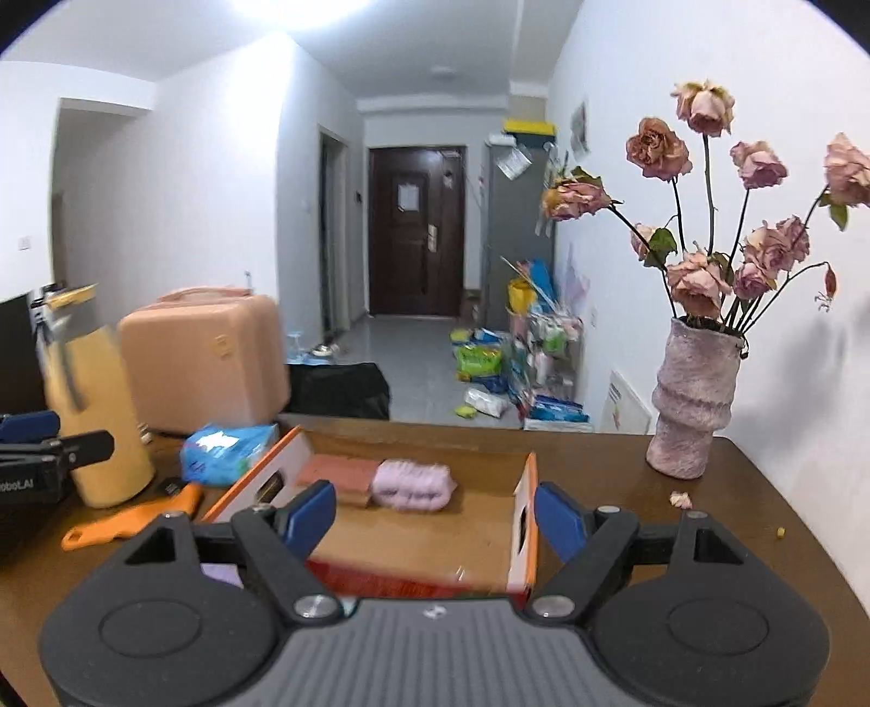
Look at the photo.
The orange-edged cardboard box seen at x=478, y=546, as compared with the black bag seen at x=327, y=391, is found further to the right in the image.
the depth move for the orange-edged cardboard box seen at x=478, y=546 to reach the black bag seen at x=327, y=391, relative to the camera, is farther
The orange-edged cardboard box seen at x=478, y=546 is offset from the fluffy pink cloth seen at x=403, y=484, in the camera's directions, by 89 millimetres right, 60 millimetres down and 56 millimetres back.
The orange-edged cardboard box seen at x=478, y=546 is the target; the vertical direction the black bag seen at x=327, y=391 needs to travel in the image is down.
